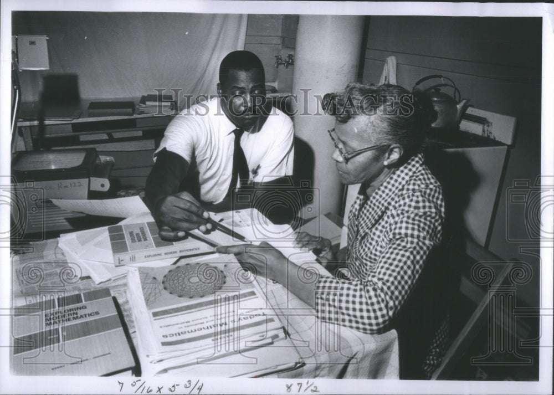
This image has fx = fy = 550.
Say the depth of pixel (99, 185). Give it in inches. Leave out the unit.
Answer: 53.4
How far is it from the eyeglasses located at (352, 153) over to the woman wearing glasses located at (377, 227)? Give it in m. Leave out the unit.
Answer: 0.187
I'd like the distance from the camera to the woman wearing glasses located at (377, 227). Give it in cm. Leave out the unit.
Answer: 123.9
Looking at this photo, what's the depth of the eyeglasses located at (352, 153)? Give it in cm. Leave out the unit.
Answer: 129.7
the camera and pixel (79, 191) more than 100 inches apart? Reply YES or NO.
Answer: NO.
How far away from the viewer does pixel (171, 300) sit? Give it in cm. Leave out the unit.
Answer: 112.5
